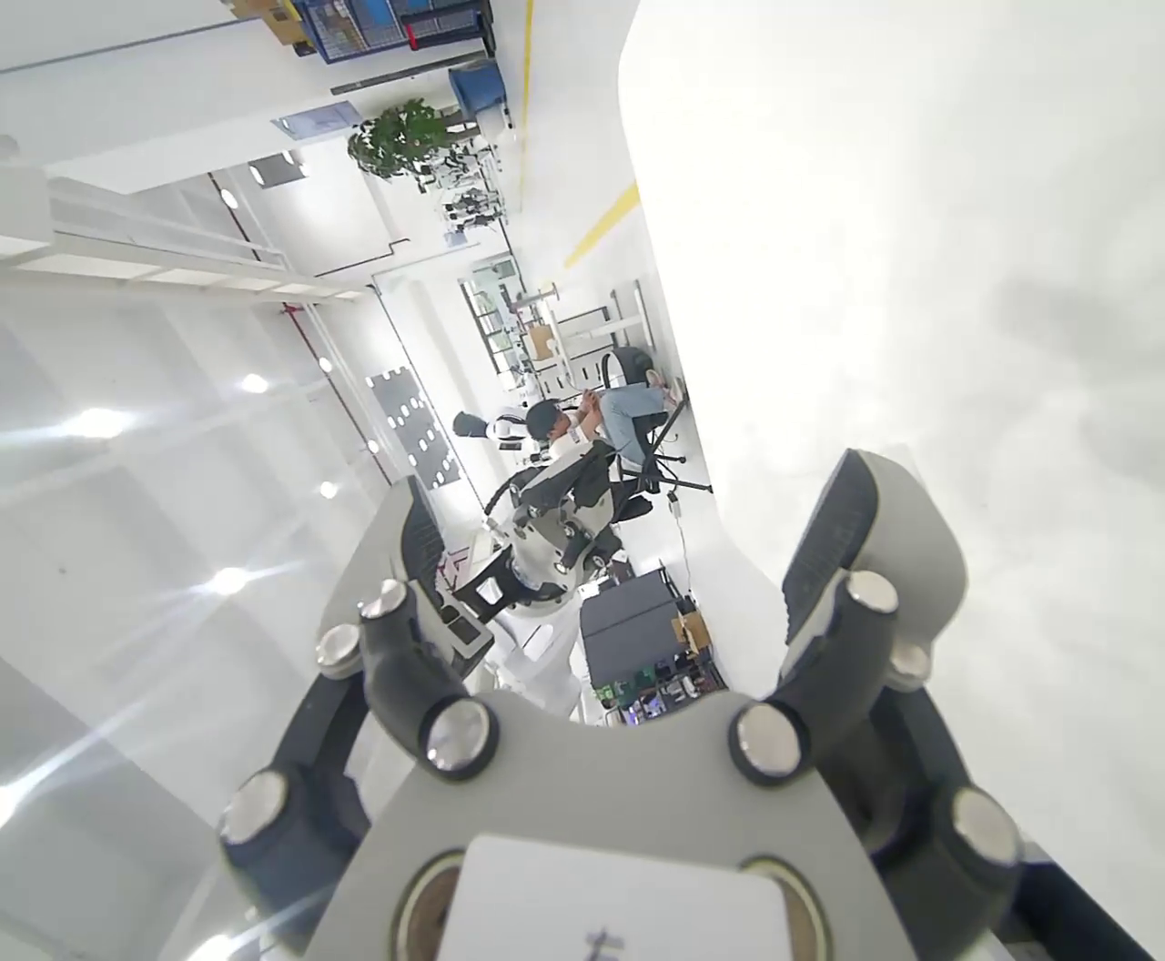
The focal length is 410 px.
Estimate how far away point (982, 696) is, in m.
0.242
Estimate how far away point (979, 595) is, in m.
0.219
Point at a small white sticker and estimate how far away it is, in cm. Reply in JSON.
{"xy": [528, 899], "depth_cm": 4.4}
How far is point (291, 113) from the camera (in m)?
3.743
